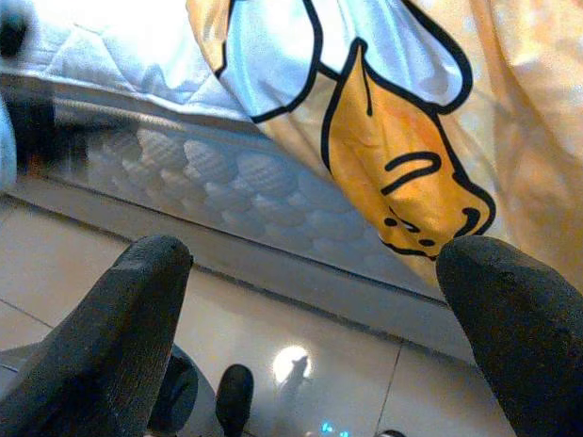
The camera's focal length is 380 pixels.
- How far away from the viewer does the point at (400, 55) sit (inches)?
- 9.1 in.
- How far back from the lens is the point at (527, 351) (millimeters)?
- 71 mm.
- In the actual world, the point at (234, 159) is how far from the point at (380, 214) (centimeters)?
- 17.7 cm.
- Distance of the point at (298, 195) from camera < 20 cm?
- No.
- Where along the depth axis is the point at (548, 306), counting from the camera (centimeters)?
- 6.7 cm.
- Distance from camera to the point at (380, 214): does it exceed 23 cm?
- Yes.
